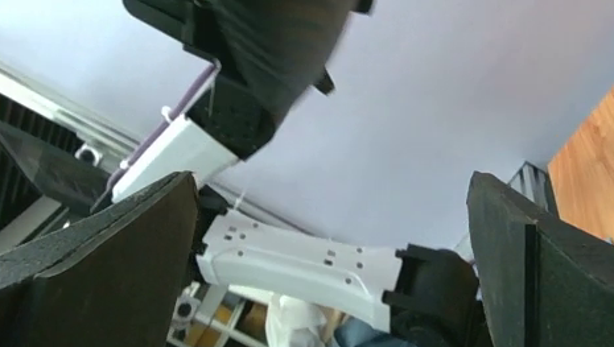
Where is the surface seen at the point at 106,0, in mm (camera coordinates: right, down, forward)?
(-282, -245, 801)

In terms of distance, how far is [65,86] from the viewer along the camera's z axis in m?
0.91

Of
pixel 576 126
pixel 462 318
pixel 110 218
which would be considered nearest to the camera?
pixel 110 218

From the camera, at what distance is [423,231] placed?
2.903 ft

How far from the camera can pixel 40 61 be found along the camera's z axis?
89.2 cm

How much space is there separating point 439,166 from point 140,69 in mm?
464

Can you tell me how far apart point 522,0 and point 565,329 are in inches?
26.11

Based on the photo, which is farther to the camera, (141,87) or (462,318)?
(141,87)

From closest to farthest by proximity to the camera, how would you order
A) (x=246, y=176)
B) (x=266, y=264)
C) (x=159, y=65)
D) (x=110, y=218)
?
(x=110, y=218) → (x=266, y=264) → (x=159, y=65) → (x=246, y=176)

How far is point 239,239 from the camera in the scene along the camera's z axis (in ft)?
1.88

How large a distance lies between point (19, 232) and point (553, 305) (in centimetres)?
503.5

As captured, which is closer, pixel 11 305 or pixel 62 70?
pixel 11 305

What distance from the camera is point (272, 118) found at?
1.235 feet

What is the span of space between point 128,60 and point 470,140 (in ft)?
1.68

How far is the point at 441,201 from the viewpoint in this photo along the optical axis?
33.34 inches

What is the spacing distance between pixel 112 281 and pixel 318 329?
0.87m

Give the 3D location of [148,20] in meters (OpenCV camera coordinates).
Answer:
(-0.106, -0.104, 0.384)

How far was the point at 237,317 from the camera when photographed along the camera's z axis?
423.8 centimetres

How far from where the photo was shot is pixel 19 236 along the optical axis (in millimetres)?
4555

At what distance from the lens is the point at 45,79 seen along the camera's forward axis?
90.9 centimetres

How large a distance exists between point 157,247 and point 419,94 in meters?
0.68

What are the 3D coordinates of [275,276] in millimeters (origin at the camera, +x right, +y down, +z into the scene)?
(-29, 96, 557)

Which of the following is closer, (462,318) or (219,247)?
(462,318)
